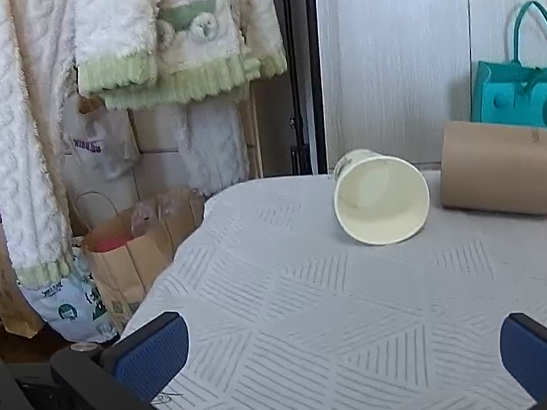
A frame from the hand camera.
Would the white paper cup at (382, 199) appear on the right or left if this photo were shown unmirrored?
=> right
Is the strip of image to the left of the white paper cup wider than the strip to its right?
=> yes
